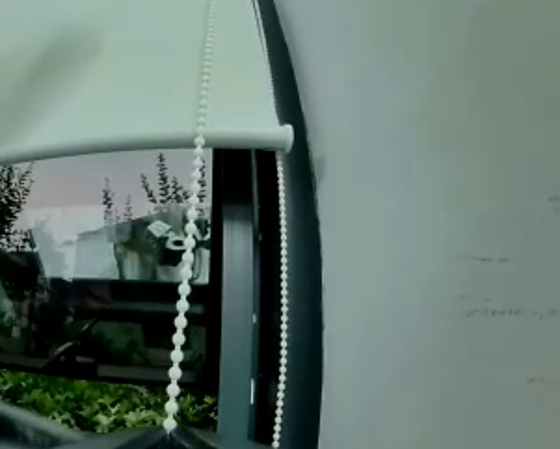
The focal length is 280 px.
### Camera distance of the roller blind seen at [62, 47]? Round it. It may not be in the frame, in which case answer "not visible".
23 cm

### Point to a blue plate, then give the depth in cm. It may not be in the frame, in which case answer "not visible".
not visible

